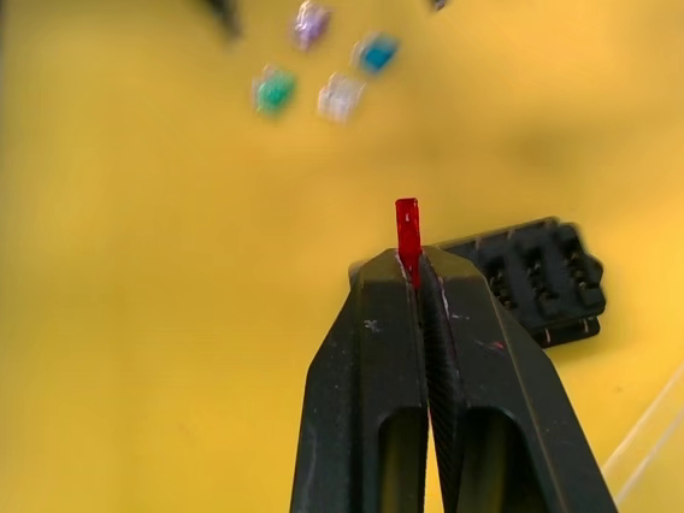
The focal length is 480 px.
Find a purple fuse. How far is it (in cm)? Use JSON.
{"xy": [308, 23], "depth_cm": 24.8}
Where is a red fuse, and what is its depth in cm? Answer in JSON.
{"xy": [406, 224], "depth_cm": 9.4}
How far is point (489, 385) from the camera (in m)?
0.060
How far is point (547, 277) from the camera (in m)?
0.174
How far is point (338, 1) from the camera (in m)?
0.252
